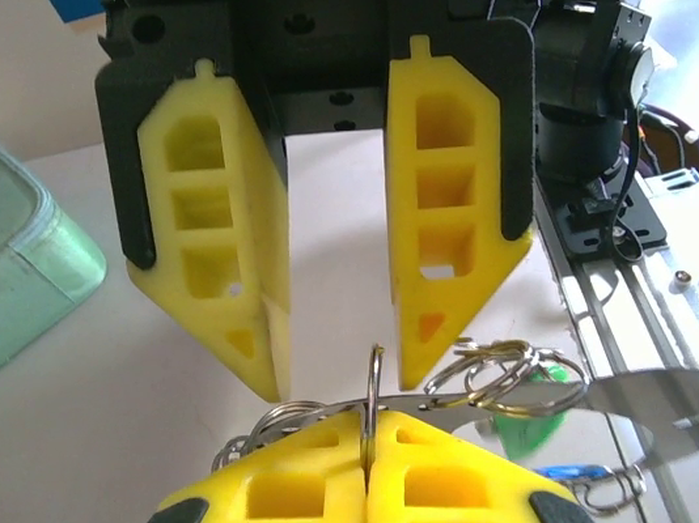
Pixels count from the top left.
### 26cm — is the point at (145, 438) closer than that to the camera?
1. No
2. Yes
1

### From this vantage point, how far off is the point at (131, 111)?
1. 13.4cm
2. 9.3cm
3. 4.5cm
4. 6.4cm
2

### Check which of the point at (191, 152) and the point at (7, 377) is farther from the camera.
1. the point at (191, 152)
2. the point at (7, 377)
2

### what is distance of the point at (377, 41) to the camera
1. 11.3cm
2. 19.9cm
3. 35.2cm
1

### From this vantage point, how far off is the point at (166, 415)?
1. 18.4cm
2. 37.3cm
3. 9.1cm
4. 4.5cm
2

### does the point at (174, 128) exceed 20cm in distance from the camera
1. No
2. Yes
1

